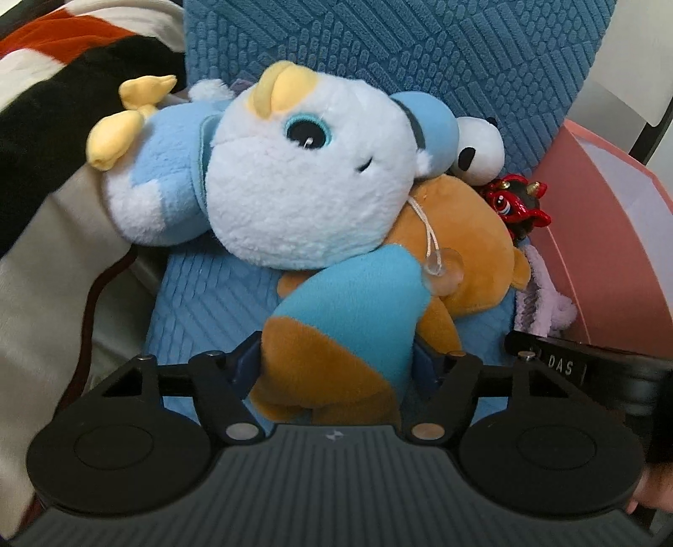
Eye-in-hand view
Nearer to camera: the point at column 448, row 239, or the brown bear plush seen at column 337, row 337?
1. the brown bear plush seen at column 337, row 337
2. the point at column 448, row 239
1.

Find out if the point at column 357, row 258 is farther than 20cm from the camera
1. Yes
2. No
2.

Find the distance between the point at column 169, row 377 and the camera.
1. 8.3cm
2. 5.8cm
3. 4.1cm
1.

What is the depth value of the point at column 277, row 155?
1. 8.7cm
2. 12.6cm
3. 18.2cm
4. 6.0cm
2.

